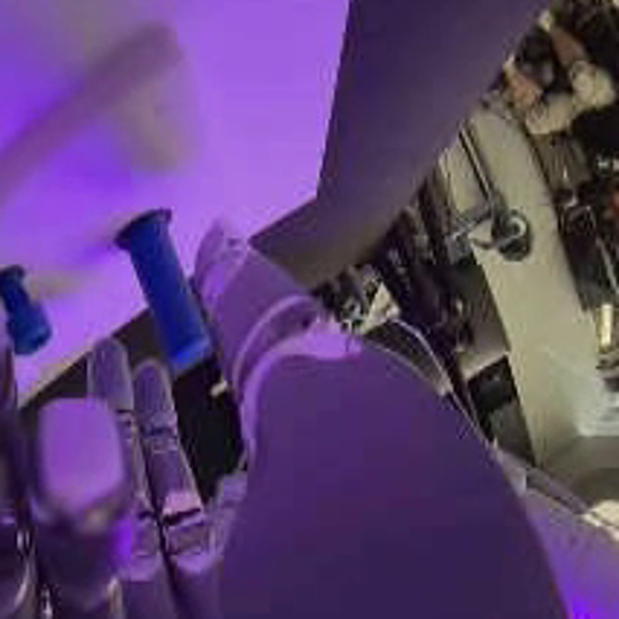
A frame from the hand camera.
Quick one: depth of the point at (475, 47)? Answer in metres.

0.178

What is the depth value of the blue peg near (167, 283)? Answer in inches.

5.0

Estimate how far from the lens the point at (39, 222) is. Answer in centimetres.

9.3

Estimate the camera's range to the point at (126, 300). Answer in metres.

0.199

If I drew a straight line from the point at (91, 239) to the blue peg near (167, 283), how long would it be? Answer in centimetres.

2.9

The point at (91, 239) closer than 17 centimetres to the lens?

yes

